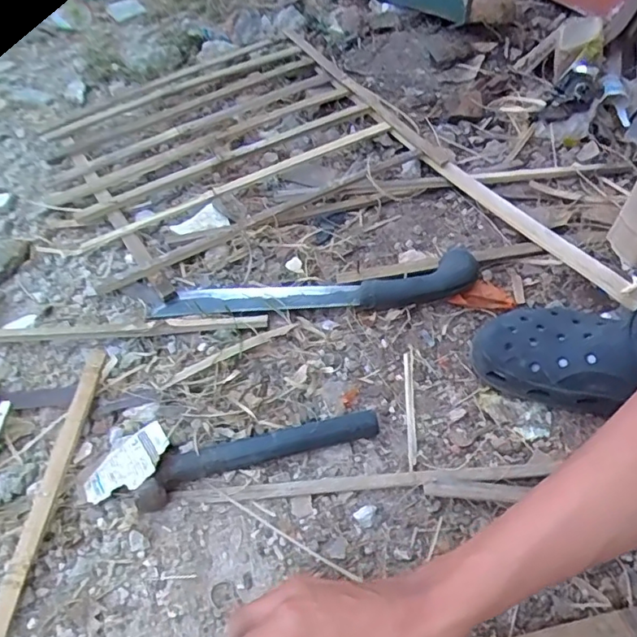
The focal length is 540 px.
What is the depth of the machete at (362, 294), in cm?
63.7
